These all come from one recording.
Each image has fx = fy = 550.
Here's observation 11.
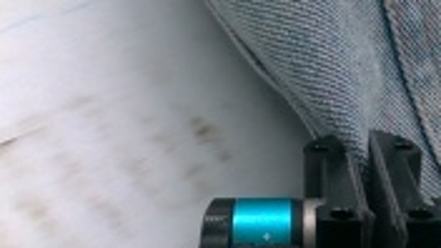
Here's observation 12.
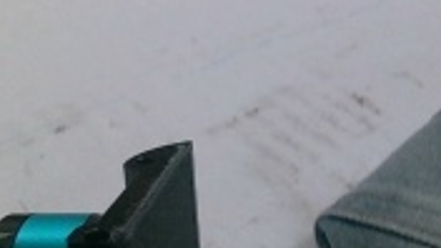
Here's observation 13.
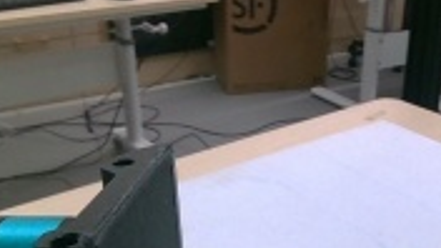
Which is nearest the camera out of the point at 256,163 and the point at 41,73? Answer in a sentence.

When the point at 256,163 and the point at 41,73 are compared by distance to the camera, the closer is the point at 256,163.

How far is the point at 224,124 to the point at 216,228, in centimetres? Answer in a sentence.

From the point at 224,124 to the point at 216,228 it is 195.7 centimetres.

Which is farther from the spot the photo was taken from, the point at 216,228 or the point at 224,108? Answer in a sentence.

Between the point at 216,228 and the point at 224,108, the one lying at greater depth is the point at 224,108.

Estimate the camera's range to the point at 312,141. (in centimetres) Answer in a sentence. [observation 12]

The distance from the camera to the point at 312,141 is 21.6 centimetres.

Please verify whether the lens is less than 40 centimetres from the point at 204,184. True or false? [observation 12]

true

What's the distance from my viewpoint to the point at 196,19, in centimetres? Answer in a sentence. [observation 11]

Seen from the camera, the point at 196,19 lies at a depth of 17.9 centimetres.

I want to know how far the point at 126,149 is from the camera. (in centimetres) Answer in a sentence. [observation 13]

The distance from the camera to the point at 126,149 is 209.7 centimetres.

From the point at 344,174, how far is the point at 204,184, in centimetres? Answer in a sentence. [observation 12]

The 3D distance between the point at 344,174 and the point at 204,184 comes to 5.3 centimetres.

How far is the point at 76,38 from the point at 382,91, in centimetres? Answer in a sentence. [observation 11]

The Euclidean distance from the point at 76,38 to the point at 382,91 measures 9.2 centimetres.

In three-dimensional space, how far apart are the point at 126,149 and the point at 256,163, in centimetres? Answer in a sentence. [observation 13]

Going straight from the point at 126,149 to the point at 256,163 covers 161.8 centimetres.

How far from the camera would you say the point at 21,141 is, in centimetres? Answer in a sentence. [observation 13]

The point at 21,141 has a depth from the camera of 227.2 centimetres.

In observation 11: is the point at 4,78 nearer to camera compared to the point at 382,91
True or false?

false

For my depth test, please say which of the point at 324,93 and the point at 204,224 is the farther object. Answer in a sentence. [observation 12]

In terms of distance to the camera, between the point at 324,93 and the point at 204,224 the larger belongs to the point at 324,93.

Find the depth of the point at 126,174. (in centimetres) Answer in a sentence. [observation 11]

The point at 126,174 lies at roughly 13.9 centimetres from the camera.

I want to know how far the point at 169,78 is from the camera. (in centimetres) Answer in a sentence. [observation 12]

The point at 169,78 lies at roughly 24.8 centimetres from the camera.

